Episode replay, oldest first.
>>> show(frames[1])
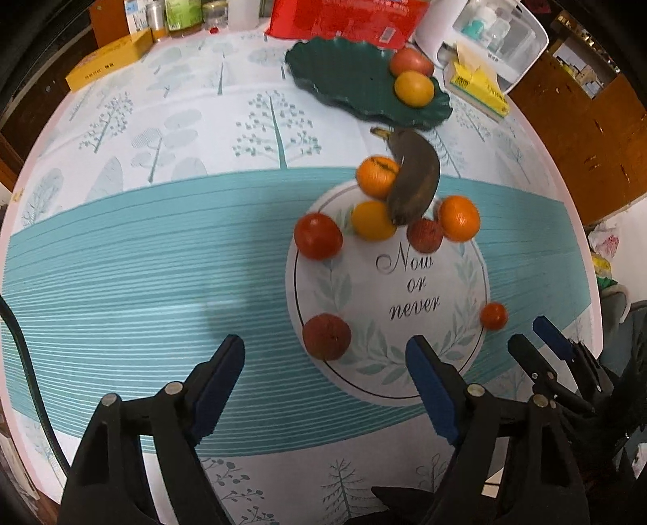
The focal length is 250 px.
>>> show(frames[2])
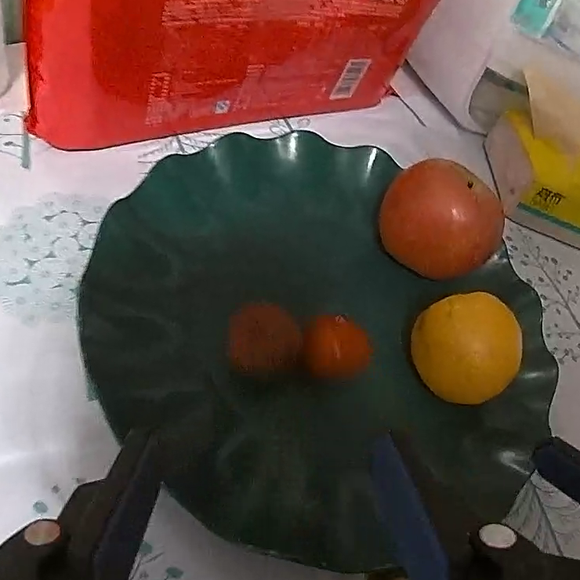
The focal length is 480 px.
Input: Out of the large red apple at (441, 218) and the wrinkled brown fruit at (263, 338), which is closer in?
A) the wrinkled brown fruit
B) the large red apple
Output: A
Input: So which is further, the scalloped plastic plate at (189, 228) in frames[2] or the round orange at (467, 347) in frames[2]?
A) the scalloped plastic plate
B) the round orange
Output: A
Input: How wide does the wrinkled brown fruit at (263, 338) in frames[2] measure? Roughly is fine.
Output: 3 centimeters
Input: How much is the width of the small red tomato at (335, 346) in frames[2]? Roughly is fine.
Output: 3 centimeters
